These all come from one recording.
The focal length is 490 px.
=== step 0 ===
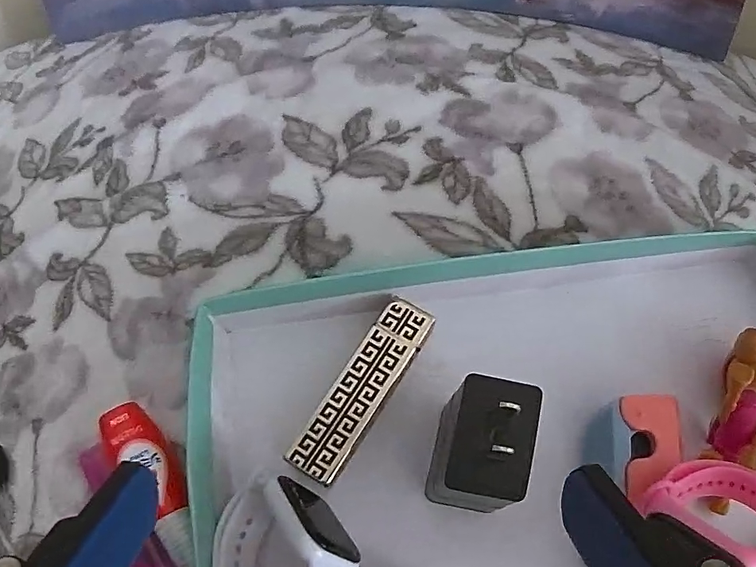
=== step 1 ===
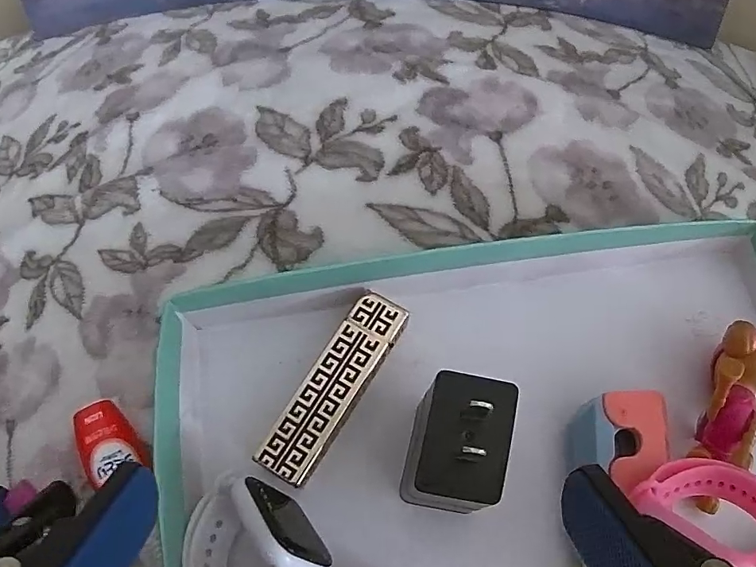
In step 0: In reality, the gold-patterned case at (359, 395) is 2 cm wide.
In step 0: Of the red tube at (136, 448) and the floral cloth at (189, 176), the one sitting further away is the floral cloth.
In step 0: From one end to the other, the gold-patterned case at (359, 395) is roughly 8 cm.
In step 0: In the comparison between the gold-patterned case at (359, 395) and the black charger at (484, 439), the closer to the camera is the black charger.
